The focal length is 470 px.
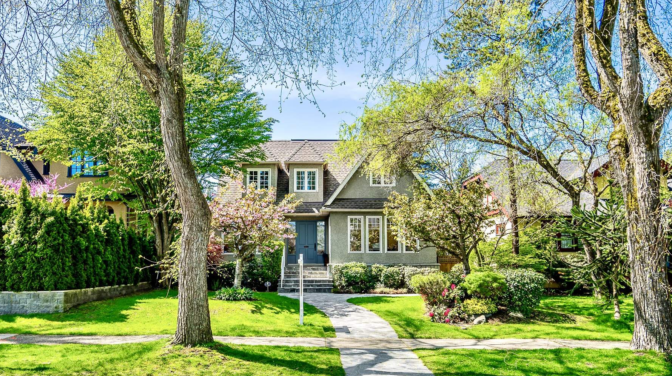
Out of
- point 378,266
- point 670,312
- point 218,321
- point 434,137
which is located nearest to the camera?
point 670,312

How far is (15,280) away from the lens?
41.2 feet

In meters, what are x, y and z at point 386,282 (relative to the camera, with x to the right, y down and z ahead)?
(2.23, 4.21, 20.83)

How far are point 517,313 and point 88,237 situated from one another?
13.0 metres

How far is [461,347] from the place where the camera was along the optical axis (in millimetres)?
9817

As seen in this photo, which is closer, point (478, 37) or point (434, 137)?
point (434, 137)

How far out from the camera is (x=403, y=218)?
53.9 ft

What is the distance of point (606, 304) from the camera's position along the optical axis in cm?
1235

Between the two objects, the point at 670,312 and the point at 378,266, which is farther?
the point at 378,266

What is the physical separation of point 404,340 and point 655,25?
792 centimetres

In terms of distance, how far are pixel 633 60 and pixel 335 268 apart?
605 inches

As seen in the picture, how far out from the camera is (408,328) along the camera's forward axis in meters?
12.2

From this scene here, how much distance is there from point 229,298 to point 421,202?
284 inches

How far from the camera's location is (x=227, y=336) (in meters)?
10.2

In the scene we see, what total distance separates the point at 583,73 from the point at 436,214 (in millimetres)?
7295

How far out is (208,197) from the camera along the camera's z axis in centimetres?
2034

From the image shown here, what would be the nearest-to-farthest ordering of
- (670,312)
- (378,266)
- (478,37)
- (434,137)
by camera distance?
(670,312), (434,137), (478,37), (378,266)

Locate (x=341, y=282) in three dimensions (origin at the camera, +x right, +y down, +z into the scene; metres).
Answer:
(0.24, 4.19, 20.82)

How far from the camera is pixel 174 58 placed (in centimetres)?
824

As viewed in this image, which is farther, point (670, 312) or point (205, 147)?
point (205, 147)

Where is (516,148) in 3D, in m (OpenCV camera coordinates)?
(5.57, -1.21, 14.43)

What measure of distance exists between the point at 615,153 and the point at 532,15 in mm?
3145

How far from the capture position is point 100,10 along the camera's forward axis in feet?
27.6
